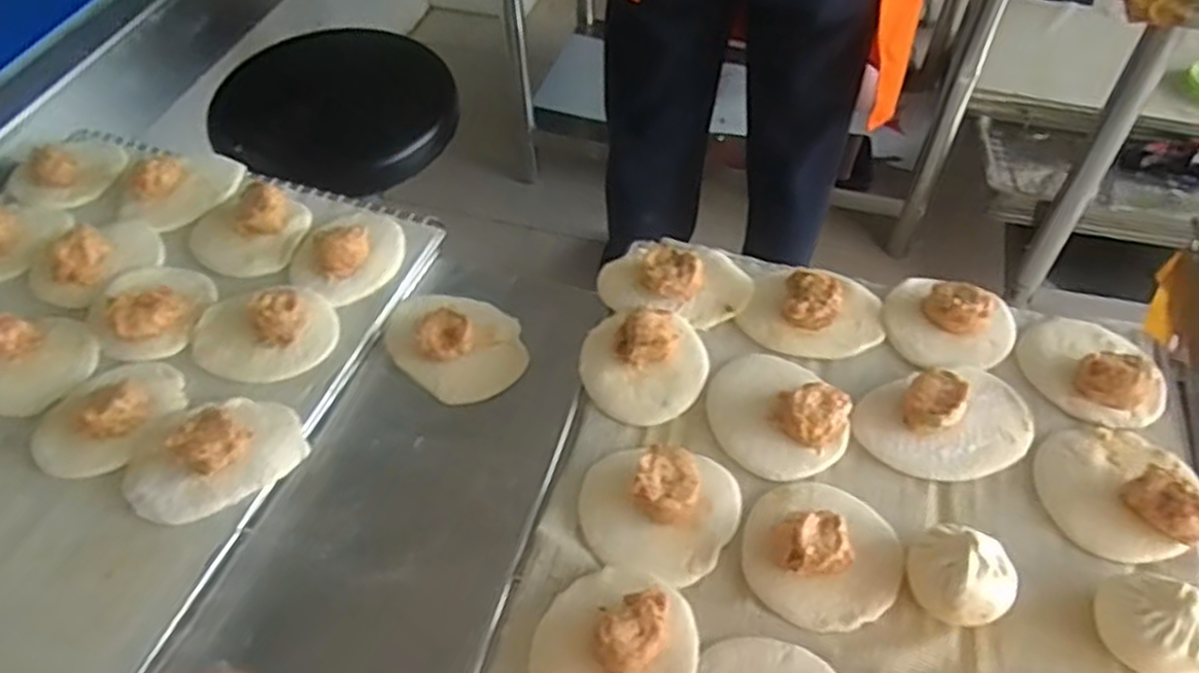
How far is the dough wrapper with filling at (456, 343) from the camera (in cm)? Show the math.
Edge pixels: (384, 348), (527, 348)
Physical size ~ 10.9 cm
Size in pixels = 527 - 384 = 143 px
Focal length ~ 800 px
Distance from the camera = focal length * physical size / size in pixels = 800 * 10.9 / 143 = 61.0 cm
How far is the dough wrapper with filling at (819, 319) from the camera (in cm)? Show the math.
Edge pixels: (735, 319), (885, 335)
Physical size ~ 11.0 cm
Size in pixels = sqrt((885 - 735)**2 + (335 - 319)**2) = 151 px
Distance from the camera = focal length * physical size / size in pixels = 800 * 11.0 / 151 = 58.3 cm
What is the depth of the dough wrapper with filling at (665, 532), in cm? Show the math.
Edge pixels: (577, 517), (740, 517)
Physical size ~ 9.9 cm
Size in pixels = 740 - 577 = 163 px
Distance from the camera = focal length * physical size / size in pixels = 800 * 9.9 / 163 = 48.6 cm
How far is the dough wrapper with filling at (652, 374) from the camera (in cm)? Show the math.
Edge pixels: (578, 367), (710, 367)
Physical size ~ 9.1 cm
Size in pixels = 710 - 578 = 132 px
Distance from the camera = focal length * physical size / size in pixels = 800 * 9.1 / 132 = 55.2 cm
